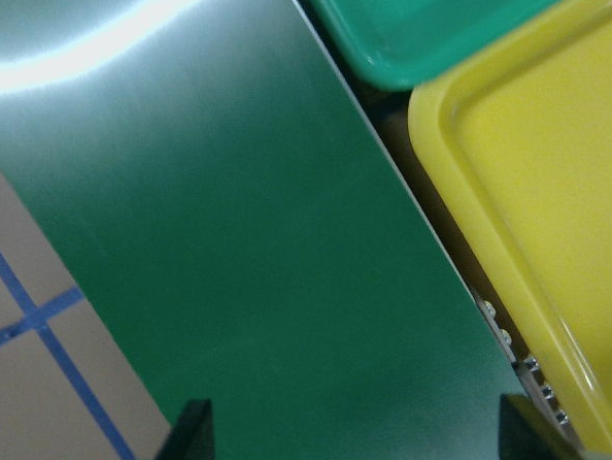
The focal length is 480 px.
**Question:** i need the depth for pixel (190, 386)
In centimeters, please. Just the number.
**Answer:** 22.4

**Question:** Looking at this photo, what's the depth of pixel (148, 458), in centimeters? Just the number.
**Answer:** 31.7

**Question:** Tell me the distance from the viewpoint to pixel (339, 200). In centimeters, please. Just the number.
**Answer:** 20.0

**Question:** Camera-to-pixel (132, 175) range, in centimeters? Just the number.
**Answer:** 21.1

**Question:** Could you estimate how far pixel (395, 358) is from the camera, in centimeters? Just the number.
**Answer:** 20.8

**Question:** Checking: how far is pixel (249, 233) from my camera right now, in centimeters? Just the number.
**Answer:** 20.8

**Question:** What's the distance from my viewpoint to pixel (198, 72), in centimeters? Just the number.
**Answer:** 20.0

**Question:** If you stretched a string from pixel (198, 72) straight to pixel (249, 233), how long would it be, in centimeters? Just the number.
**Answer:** 7.0

